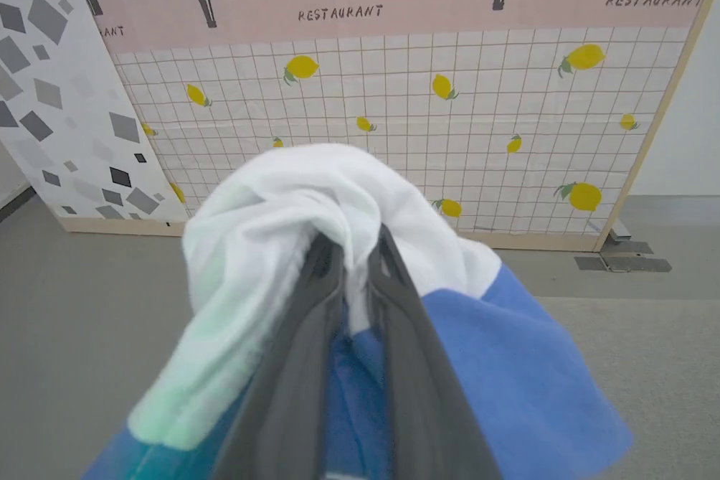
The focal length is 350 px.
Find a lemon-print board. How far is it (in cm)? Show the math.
Pixel: (495, 91)
Endpoints: (135, 106), (662, 106)
Apparent size = 662 − 135 = 527 px
Real size ≈ 125.0 cm
Distance = focal length × real size ÷ apparent size = 350 × 125.0 ÷ 527 = 83.0 cm
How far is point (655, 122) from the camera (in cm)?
75.9
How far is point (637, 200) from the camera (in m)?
1.096
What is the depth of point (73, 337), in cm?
98.5
